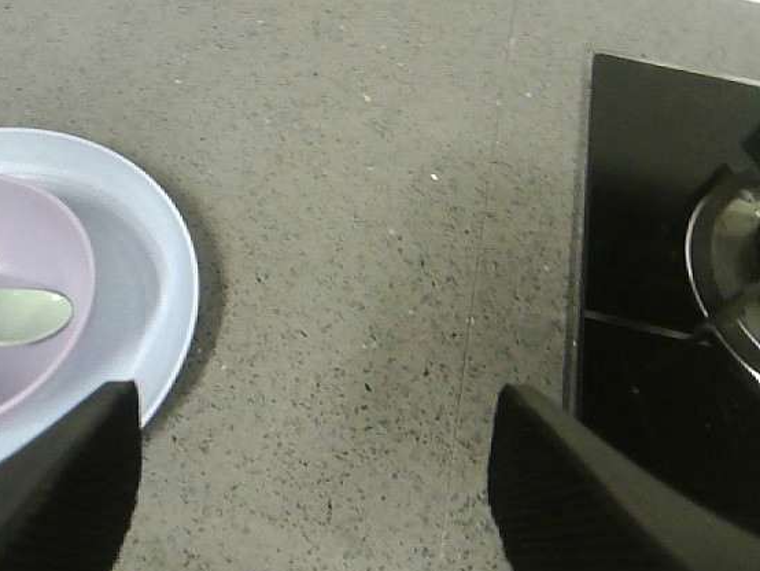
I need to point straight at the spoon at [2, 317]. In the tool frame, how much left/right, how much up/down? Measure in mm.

Move the gripper 158 millimeters left and 78 millimeters down.

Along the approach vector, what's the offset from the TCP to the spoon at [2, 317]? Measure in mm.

About 209 millimeters, forward only.

